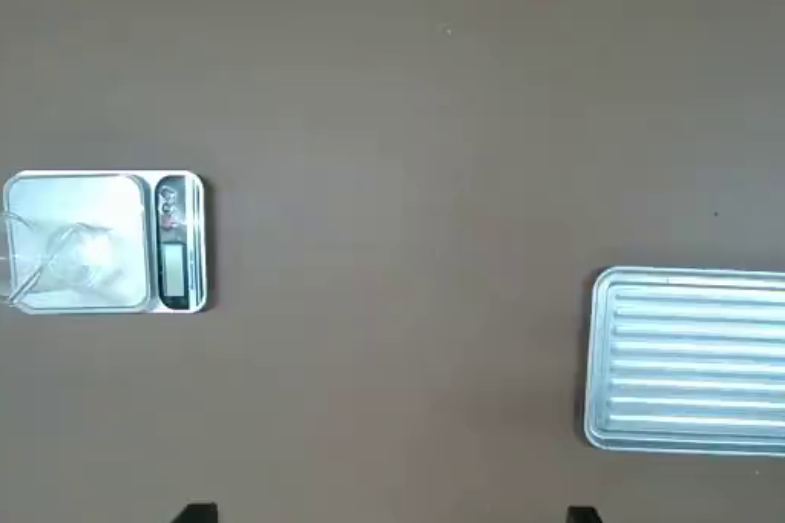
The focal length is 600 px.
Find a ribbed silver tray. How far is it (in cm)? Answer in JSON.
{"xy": [710, 361], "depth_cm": 64.0}
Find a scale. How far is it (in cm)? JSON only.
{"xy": [144, 215], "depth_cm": 61.7}
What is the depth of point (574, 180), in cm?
62.3
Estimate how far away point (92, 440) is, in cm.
66.5
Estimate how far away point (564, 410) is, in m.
0.65
